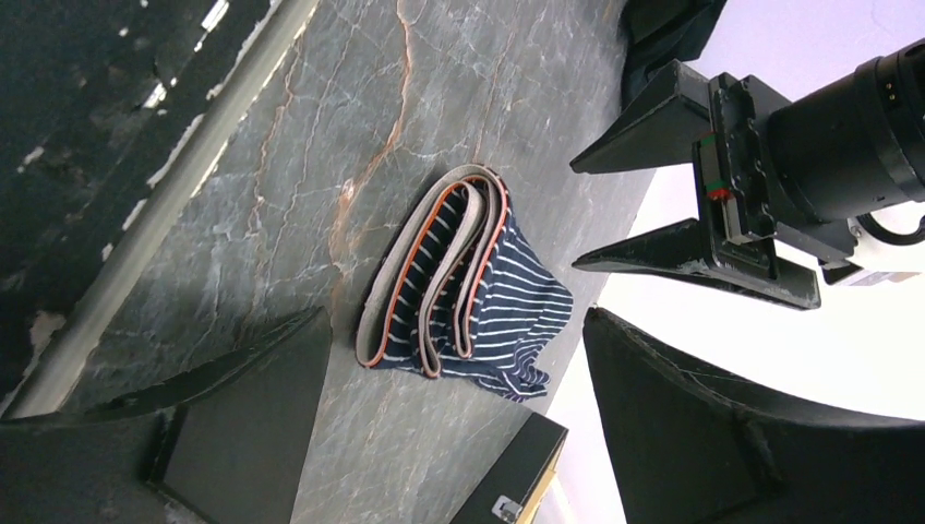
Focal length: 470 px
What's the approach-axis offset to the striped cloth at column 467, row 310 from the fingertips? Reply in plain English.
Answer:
The fingertips would draw even with the striped cloth after a forward move of 2.4 centimeters.
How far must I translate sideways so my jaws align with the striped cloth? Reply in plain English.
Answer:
The left/right gap between the gripper fingers and the striped cloth measures 0.5 centimeters to the right.
